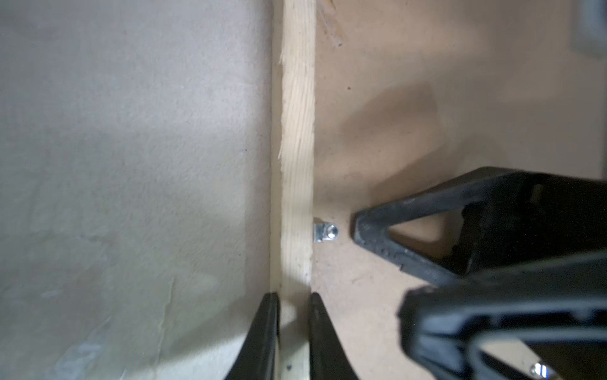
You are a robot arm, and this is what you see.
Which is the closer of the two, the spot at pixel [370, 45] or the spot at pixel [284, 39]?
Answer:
spot at pixel [284, 39]
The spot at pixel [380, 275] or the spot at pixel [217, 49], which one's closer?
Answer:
spot at pixel [217, 49]
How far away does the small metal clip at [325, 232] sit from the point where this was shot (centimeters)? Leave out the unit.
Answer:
10.8
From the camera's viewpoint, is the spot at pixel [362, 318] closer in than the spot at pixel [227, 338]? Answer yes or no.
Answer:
No
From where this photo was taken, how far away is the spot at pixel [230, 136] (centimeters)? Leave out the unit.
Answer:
9.7
